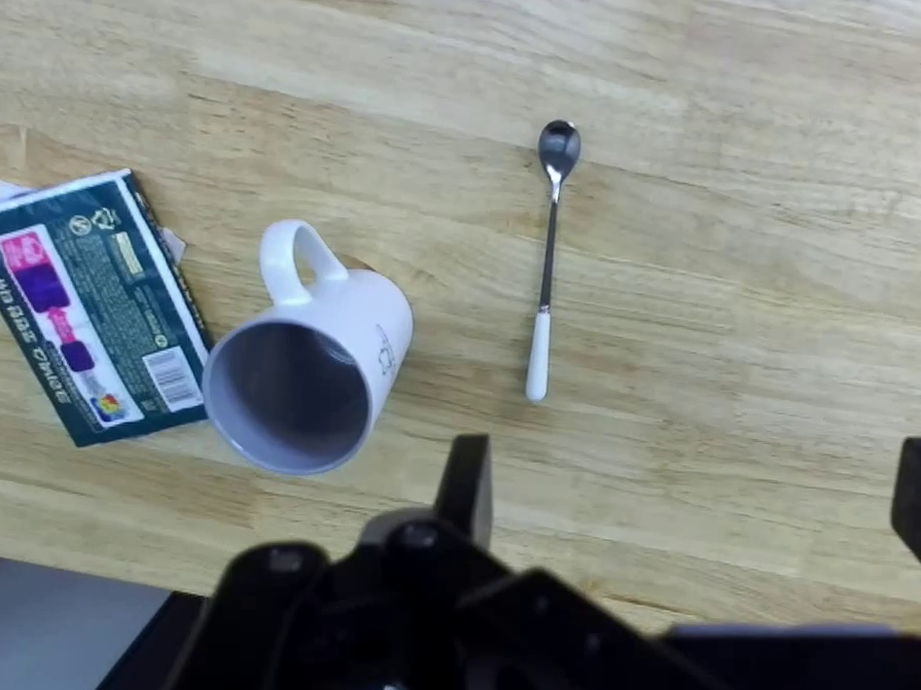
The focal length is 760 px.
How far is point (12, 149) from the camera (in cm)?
45.7
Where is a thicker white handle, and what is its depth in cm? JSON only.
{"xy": [536, 376], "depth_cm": 48.6}
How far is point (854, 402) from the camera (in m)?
0.494
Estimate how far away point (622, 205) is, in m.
0.453
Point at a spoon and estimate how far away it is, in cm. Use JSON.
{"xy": [559, 137], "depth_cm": 42.6}
